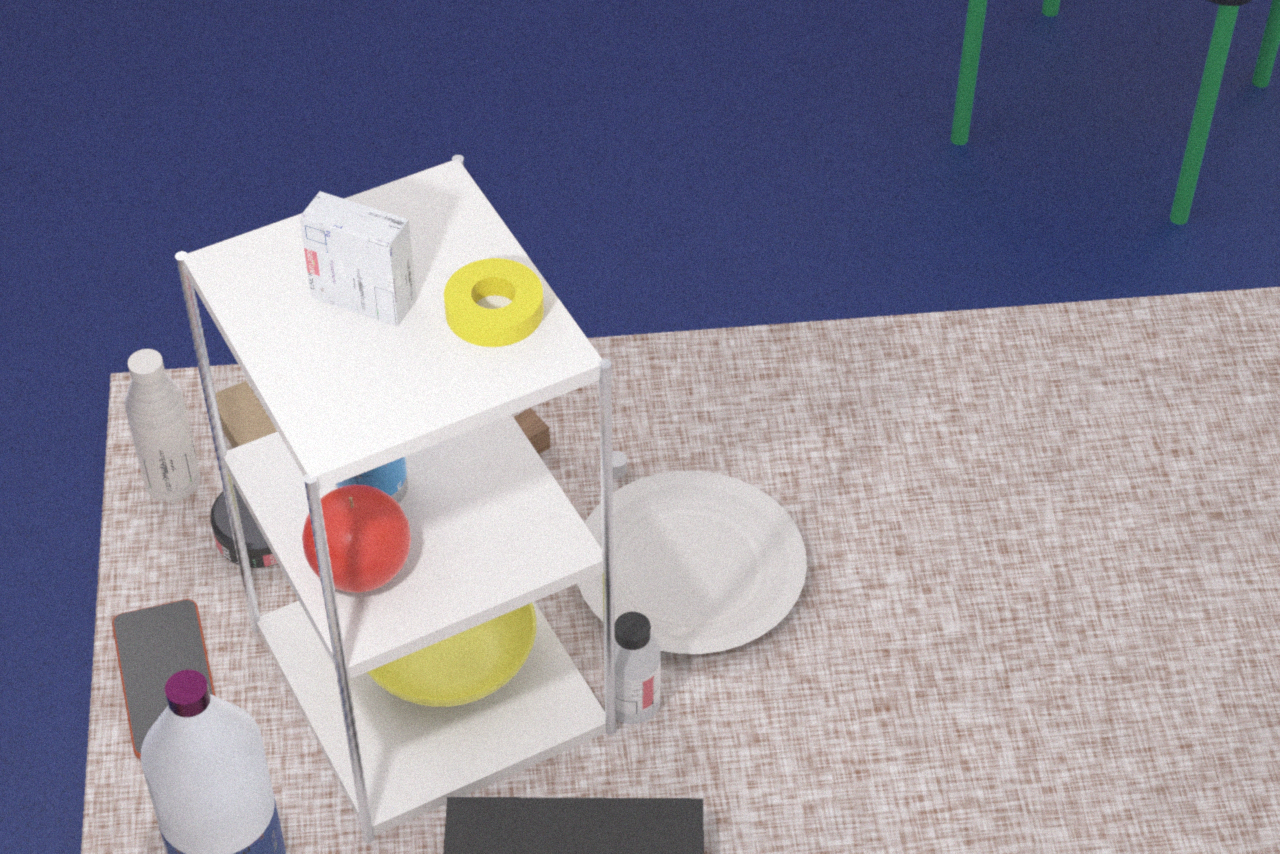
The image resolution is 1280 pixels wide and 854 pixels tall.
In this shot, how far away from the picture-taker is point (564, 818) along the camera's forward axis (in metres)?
1.903

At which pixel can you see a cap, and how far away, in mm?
(619, 464), 2178 mm

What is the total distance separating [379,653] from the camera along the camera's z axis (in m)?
1.765

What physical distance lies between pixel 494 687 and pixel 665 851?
0.203m

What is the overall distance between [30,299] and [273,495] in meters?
1.872

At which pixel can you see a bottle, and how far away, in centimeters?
(209, 775), 167.9 centimeters

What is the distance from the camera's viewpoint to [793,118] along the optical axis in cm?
388.5

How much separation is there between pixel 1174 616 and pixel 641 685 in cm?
48.8

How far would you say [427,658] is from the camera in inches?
79.89

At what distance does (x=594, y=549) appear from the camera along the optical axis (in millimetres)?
1831

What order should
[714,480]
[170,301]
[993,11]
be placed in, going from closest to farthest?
1. [714,480]
2. [170,301]
3. [993,11]

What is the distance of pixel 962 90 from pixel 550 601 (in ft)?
6.226

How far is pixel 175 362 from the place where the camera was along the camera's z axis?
352.0cm

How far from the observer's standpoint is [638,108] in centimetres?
390.1

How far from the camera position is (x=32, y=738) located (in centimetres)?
307.6

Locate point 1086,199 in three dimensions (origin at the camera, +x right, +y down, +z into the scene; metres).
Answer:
(0.712, -0.363, 3.756)

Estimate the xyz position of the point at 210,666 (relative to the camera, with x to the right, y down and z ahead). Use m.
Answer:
(-0.373, 0.208, 2.047)

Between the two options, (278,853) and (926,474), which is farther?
(926,474)

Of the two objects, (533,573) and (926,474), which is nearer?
(533,573)
